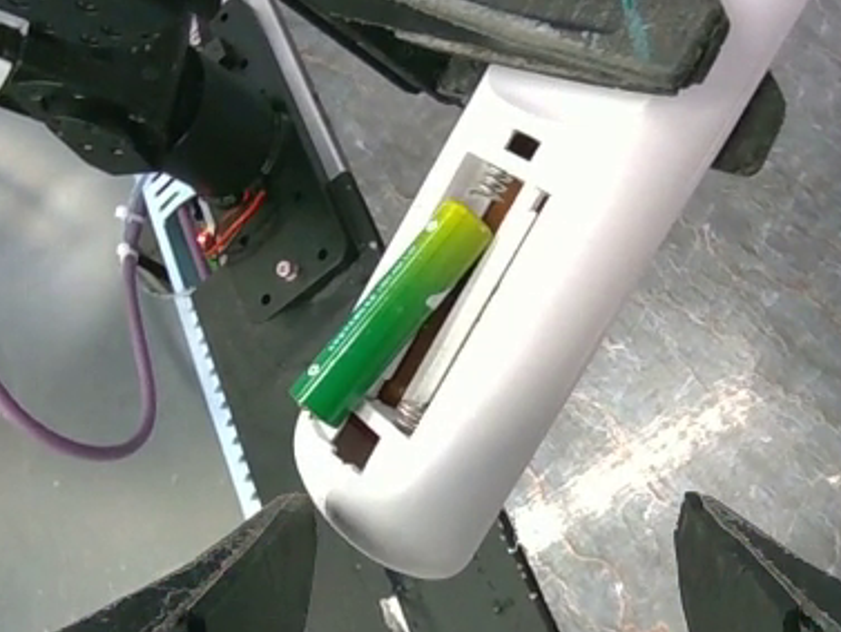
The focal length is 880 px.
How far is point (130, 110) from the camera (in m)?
0.365
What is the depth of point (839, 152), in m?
0.336
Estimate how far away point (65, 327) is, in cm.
54.4
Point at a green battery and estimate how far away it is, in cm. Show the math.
Position in the image: (358, 358)
Edges: (312, 413), (474, 213)
Size in the image = sqrt((474 - 312)**2 + (413 - 213)**2) = 257 px
True size ~ 4.2 cm
Distance = focal length * true size / size in the image = 880 * 4.2 / 257 = 14.4 cm
